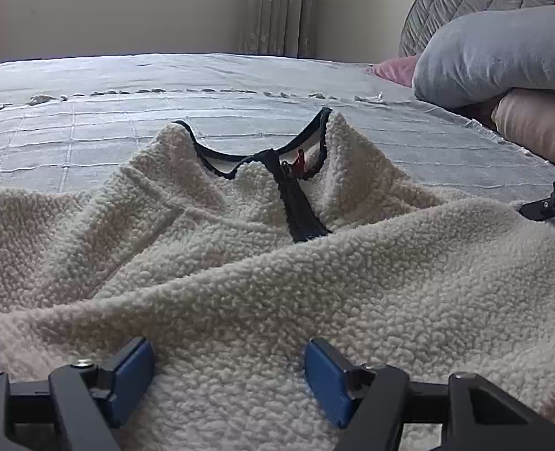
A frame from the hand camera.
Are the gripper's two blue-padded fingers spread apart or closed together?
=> Spread apart.
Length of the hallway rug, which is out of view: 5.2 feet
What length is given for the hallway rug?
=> The hallway rug's length is given as 5.2 feet.
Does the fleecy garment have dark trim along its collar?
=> Yes, it does.
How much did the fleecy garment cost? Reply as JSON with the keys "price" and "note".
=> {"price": null, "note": "The price can't be told from the photo."}
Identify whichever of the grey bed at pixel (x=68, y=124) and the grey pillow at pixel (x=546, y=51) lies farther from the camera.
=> grey pillow
